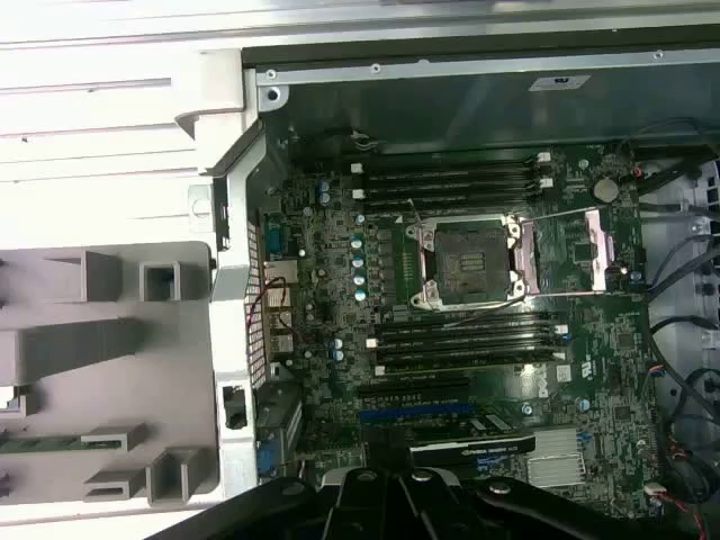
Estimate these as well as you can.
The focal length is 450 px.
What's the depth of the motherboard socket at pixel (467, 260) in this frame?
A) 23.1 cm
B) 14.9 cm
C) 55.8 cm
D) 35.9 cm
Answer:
D)
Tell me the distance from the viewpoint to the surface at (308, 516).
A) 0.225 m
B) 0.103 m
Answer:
B)
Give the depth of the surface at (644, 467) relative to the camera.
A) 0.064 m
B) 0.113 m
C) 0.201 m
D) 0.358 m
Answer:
D)
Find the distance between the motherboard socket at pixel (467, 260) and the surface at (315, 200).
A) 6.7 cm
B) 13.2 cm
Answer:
B)
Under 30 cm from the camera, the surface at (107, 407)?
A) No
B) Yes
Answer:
A)
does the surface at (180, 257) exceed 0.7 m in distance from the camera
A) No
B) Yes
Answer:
A)
